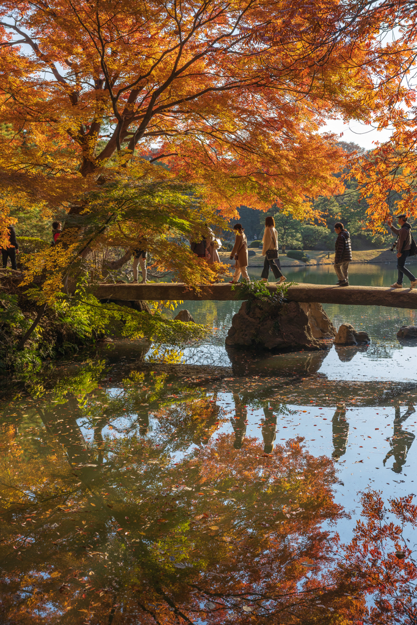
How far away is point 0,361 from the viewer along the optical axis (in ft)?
28.4

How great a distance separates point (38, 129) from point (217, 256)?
4980mm

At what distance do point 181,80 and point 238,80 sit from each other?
115 cm

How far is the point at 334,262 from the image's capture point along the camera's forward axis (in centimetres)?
1000

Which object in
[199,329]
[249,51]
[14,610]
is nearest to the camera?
[14,610]

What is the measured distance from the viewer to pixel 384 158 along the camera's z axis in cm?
621

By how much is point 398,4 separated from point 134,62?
18.3ft

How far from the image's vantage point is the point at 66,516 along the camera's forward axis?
13.1 feet

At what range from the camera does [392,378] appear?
846 centimetres

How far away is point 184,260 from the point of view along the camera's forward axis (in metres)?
8.19

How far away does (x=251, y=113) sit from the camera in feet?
30.5

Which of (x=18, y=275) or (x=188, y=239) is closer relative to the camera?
(x=188, y=239)

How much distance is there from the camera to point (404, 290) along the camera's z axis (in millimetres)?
8984

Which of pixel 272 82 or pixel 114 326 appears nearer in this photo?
pixel 272 82

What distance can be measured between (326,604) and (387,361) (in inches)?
295

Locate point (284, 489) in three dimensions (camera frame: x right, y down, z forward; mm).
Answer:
(733, 1718, 4457)

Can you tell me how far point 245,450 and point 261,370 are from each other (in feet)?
12.4

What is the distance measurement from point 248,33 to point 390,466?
6380 millimetres

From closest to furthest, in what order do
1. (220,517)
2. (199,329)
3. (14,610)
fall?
1. (14,610)
2. (220,517)
3. (199,329)

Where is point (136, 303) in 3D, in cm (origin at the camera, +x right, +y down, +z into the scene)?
(-204, -27, 1302)

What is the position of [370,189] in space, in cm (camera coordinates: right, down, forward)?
(230, -175, 654)

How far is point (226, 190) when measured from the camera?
34.9ft

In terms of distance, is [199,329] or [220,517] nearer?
[220,517]
